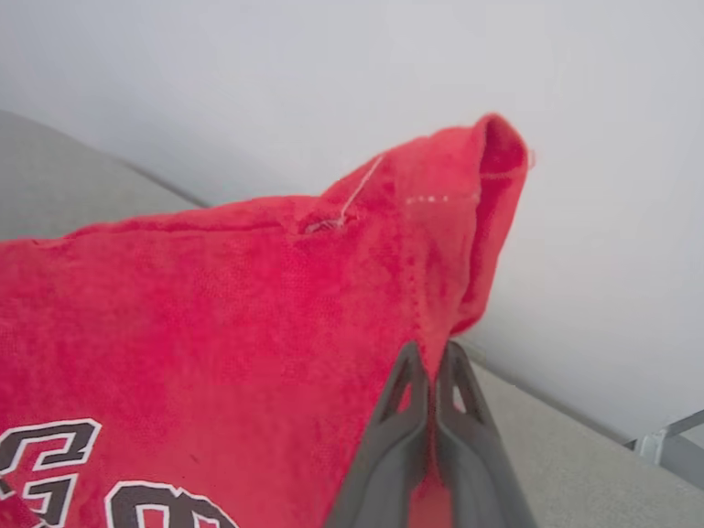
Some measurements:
1. Quick one: depth of the surface at column 462, row 116?
approx. 38.5 centimeters
2. Looking at this photo, what's the depth of the surface at column 694, row 375?
approx. 45.1 centimeters
3. camera to the surface at column 587, row 126 distance pls
approx. 33.0 centimeters
4. Straight-line distance, the surface at column 693, row 162 to the surface at column 385, row 113?
approx. 26.2 centimeters
5. Tell me whether the surface at column 385, row 113 is closer to the camera than the surface at column 27, row 21.
yes
6. Compute the depth of the surface at column 129, row 89 in camera coordinates.
approx. 61.5 centimeters
7. Estimate the camera's range to the surface at column 693, row 162.
approx. 30.3 centimeters
